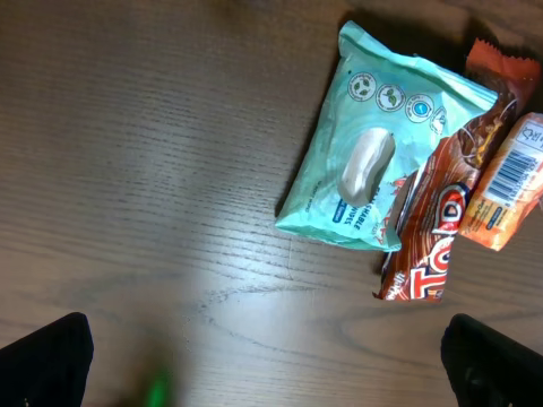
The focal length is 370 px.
Which direction, right or left, is a sideways-moving arm going if it passes over the orange packet located at (517, 180) before the brown candy bar?
left
With the gripper at the image centre, which of its sides is less likely to bump the orange packet located at (517, 180), right or left?
left
If you read the photo like a line of English text, does the brown candy bar come before or after the middle?
after
If you push the teal packet located at (377, 143) sideways from its left side, as seen from the camera, does it move away from the gripper or toward the gripper?
away from the gripper
